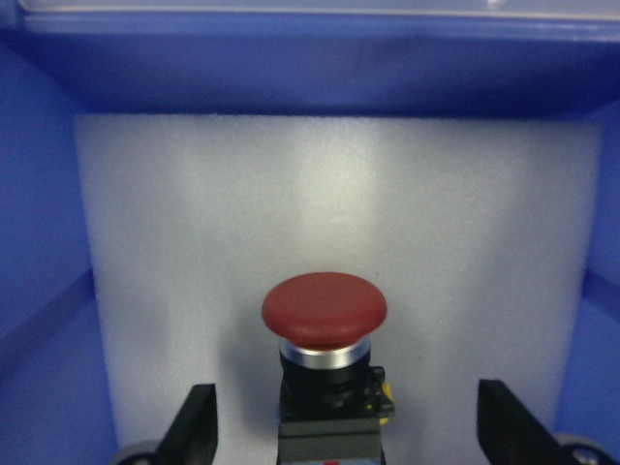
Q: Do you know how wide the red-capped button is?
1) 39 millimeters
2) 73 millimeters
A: 1
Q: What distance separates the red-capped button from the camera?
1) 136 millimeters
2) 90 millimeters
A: 1
